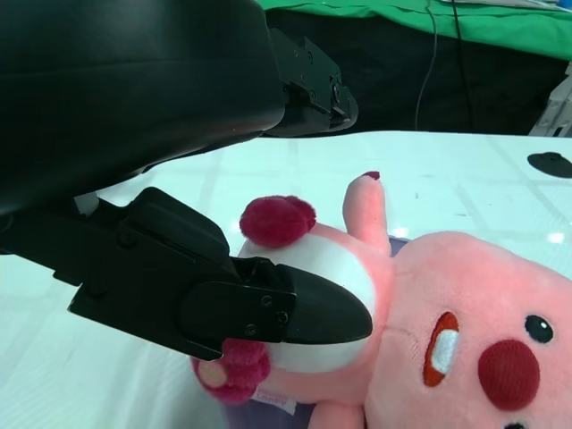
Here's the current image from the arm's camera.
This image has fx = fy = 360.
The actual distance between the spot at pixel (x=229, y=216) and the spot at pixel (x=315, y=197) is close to nine centimetres.
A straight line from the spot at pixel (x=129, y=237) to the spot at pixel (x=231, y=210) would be twenty-seven centimetres long.
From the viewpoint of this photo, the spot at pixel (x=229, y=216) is thirty-four centimetres away.
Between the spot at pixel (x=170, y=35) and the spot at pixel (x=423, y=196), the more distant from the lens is the spot at pixel (x=423, y=196).
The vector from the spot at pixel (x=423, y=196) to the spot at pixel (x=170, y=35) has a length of thirty-six centimetres.
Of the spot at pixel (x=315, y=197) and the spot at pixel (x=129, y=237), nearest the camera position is the spot at pixel (x=129, y=237).
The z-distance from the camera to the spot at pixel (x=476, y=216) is thirty-six centimetres.
